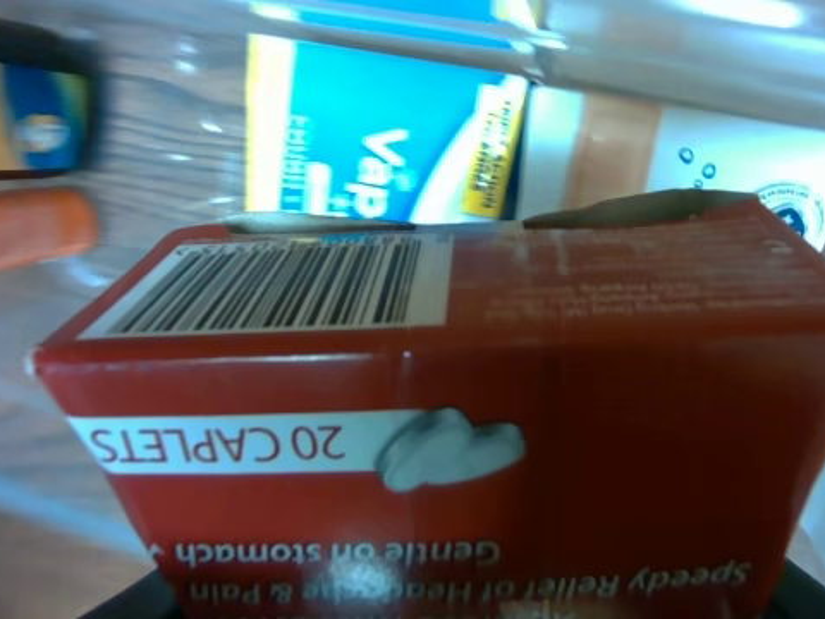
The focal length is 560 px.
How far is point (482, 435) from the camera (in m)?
0.05
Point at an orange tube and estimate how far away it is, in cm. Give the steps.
Location: (4, 231)
Edge pixels: (9, 190), (16, 266)
Span in the image = √((16 − 9)² + (266 − 190)²) = 76 px
Physical span ≈ 2.7 cm
Depth = focal length × physical span / span in the image = 560 × 2.7 / 76 = 19.9 cm
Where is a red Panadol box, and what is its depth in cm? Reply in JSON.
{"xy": [442, 422], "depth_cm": 4.7}
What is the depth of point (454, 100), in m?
0.15
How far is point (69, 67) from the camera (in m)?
0.20
